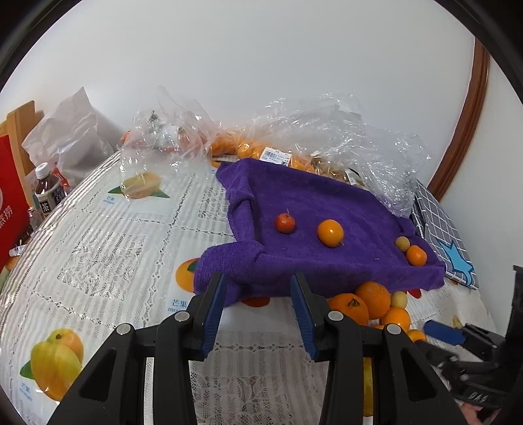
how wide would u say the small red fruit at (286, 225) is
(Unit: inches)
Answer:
0.9 in
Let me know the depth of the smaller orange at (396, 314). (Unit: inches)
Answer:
5.8 in
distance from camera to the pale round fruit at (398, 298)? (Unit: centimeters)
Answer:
17.7 cm
